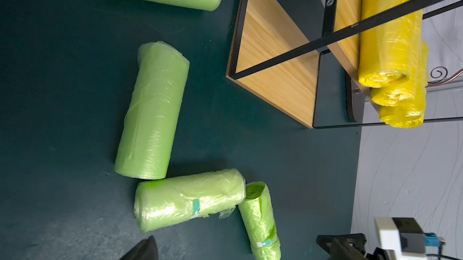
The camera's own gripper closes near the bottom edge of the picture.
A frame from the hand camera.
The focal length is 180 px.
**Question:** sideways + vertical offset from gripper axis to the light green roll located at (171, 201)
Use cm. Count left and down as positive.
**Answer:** [+8.1, +5.4]

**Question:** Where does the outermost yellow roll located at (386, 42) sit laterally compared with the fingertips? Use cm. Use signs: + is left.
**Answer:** -15.0

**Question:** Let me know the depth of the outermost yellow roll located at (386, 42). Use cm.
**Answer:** 19.3

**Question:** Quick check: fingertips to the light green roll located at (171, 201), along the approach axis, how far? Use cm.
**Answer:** 9.5

